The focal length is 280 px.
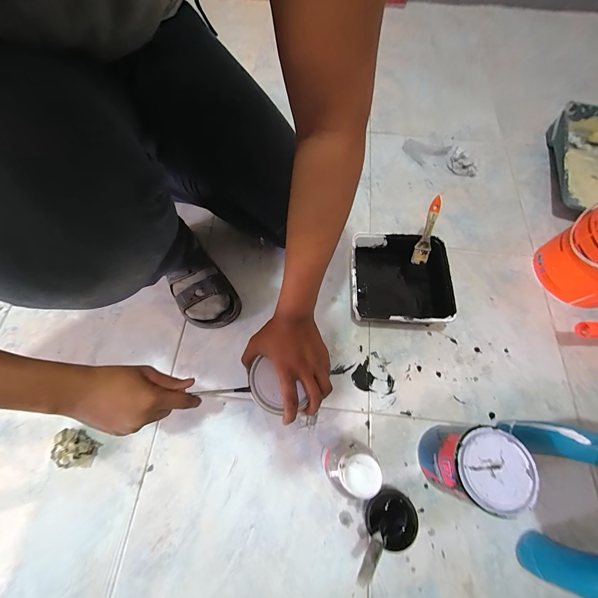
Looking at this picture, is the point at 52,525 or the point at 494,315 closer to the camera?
the point at 52,525

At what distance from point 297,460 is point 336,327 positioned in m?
0.26

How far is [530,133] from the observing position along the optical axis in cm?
84.5

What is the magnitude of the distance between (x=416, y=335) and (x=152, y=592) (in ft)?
2.04

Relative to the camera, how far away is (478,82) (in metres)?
0.93

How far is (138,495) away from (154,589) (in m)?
0.13

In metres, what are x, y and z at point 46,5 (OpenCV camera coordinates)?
(-0.168, -0.194, 0.185)

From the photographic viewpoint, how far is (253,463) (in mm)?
488

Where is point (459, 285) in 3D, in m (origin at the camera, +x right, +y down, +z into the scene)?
(0.362, -0.029, 0.641)

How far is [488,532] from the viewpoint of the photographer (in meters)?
0.45

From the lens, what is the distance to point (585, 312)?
1.949 feet

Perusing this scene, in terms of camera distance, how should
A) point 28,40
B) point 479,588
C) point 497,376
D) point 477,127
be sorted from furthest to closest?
point 477,127 → point 497,376 → point 479,588 → point 28,40

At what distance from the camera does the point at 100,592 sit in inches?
16.17

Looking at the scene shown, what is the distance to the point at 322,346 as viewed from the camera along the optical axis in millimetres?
439

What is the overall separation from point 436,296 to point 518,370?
0.700 ft

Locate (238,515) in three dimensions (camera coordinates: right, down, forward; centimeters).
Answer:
(-10.2, 36.1, 45.3)

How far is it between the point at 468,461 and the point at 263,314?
42.6 centimetres

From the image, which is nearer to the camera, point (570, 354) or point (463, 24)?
point (570, 354)

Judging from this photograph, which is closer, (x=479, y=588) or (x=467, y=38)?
(x=479, y=588)

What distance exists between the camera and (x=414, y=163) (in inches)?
30.59

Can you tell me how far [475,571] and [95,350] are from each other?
76.9cm

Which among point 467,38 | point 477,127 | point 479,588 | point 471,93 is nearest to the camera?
point 479,588

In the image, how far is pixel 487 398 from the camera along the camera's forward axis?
1.759 ft
